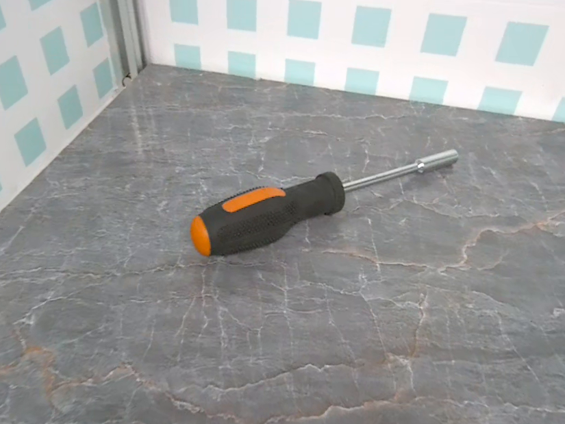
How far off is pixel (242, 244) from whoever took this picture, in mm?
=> 263 millimetres
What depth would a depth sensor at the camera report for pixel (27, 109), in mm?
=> 379 millimetres
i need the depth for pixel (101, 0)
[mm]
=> 448 millimetres
